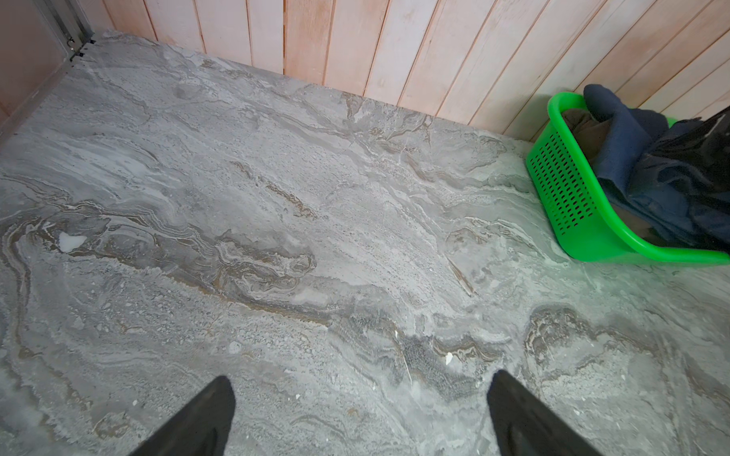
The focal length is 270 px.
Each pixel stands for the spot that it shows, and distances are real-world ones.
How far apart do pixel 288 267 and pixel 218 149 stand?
0.171m

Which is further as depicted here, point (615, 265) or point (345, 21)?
point (615, 265)

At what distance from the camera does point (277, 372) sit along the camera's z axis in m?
0.242

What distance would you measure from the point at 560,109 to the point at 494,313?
318 mm

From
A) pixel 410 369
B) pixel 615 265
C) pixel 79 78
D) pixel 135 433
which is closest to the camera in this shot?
pixel 135 433

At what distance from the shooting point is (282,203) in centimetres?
32.2

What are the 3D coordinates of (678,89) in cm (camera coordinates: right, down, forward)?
(53.6, -22.1, 47.7)

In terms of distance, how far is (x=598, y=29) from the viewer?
0.403 m

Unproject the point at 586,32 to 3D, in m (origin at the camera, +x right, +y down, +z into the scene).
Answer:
(0.323, -0.268, 0.407)

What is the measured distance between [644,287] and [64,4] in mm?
904

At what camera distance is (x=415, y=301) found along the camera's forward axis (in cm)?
30.9

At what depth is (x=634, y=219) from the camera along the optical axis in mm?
367

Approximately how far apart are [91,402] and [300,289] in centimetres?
17.6

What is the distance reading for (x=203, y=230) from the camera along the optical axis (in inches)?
11.13

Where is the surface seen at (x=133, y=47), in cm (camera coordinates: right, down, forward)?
(-32.3, -23.5, 37.4)

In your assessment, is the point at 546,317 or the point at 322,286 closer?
the point at 322,286

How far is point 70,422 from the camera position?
0.631 ft

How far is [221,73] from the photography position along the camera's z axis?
39.3 centimetres

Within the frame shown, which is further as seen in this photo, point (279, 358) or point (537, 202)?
point (537, 202)

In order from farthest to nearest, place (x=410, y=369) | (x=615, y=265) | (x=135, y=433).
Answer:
(x=615, y=265) → (x=410, y=369) → (x=135, y=433)

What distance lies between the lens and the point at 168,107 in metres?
0.343

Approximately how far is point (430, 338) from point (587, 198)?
266mm

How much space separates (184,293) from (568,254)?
49.6cm
